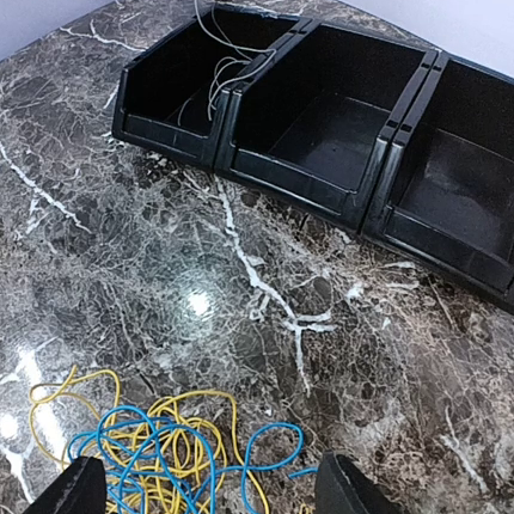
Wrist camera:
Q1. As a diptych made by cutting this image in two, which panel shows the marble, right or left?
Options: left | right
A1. left

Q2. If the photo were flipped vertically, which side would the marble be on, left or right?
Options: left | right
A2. left

